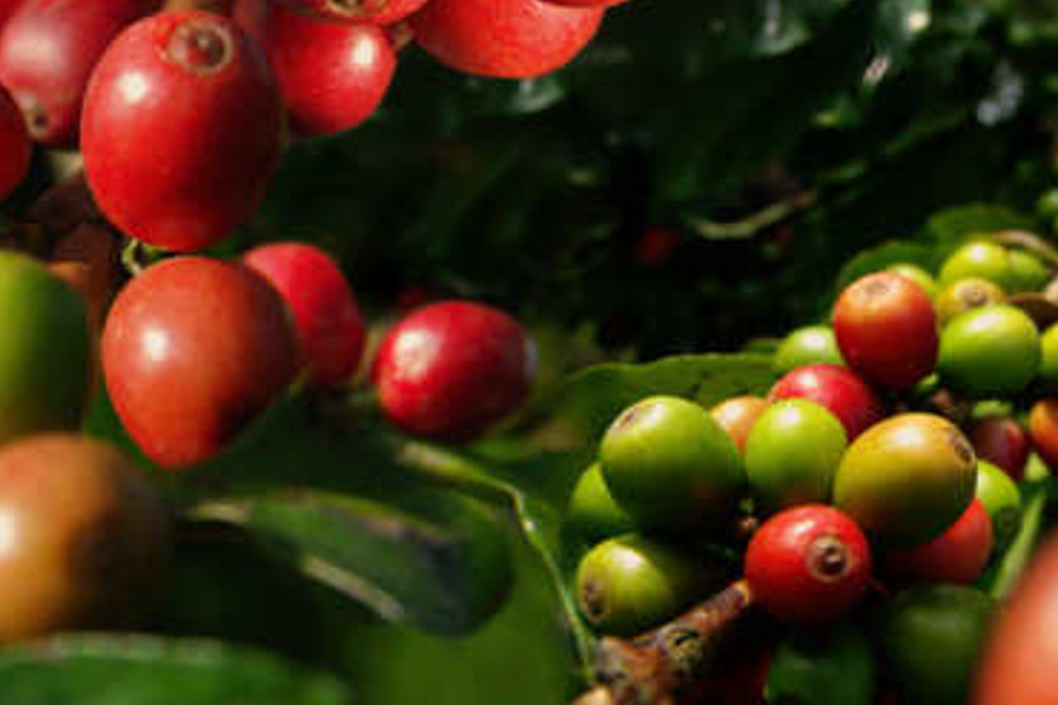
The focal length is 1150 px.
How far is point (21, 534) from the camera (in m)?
0.063
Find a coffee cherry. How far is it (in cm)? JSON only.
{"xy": [50, 540], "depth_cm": 6.3}
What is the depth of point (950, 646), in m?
0.090
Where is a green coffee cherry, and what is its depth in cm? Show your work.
Position in the image: (646, 583)
Opposite edges: (577, 594), (738, 563)
Size in pixels = √((738 - 577)² + (594 - 563)²) = 164 px
True size ≈ 1.4 cm
Distance from the camera = focal length · true size / size in pixels = 1150 · 1.4 / 164 = 9.8 cm
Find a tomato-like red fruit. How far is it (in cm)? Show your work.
Position in the image: (182, 130)
Opposite edges: (167, 247), (196, 12)
Size in pixels = √((196 - 167)² + (247 - 12)²) = 237 px
True size ≈ 1.8 cm
Distance from the camera = focal length · true size / size in pixels = 1150 · 1.8 / 237 = 8.7 cm
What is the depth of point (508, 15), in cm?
11.0
